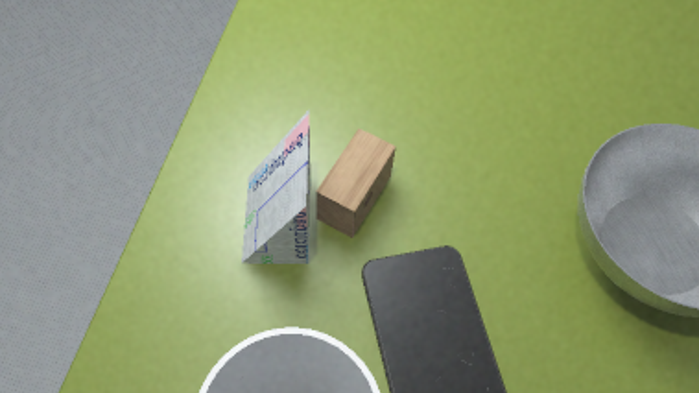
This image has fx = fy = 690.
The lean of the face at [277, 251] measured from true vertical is 0 degrees.
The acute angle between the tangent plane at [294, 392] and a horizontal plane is 83 degrees.
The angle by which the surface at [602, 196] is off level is 46 degrees.
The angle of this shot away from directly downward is 28 degrees.
